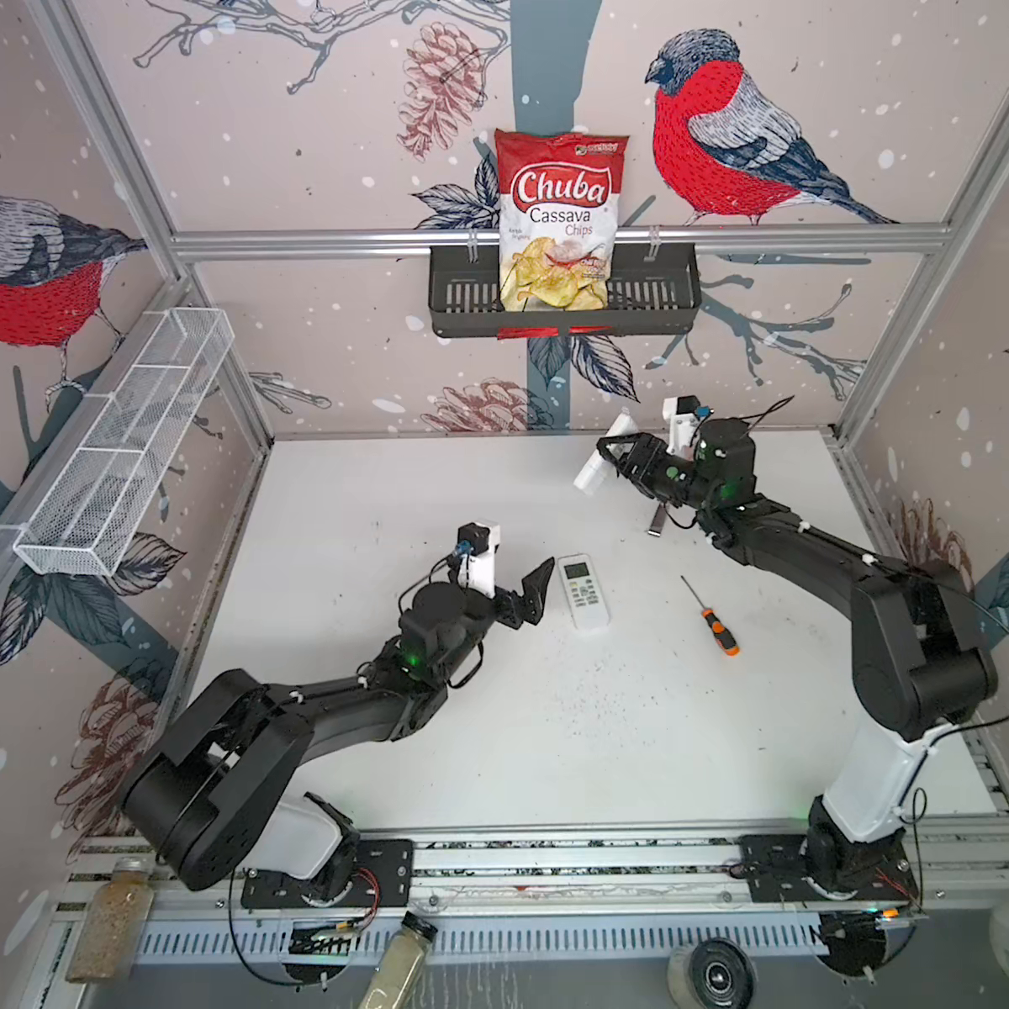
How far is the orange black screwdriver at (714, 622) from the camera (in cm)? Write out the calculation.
Actual size: about 12.6 cm
Opposite edges: (692, 587), (735, 657)
Size in pixels = sqrt((735 - 692)^2 + (657 - 587)^2) = 82 px
Focal length: about 610 px
Depth = focal length * actual size / size in pixels = 610 * 12.6 / 82 = 93.7 cm
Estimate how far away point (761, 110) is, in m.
0.844
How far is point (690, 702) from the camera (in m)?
0.889
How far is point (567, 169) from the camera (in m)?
0.831
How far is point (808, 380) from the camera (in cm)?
119.5
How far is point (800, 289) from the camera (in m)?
1.047
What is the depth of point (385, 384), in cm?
119.5
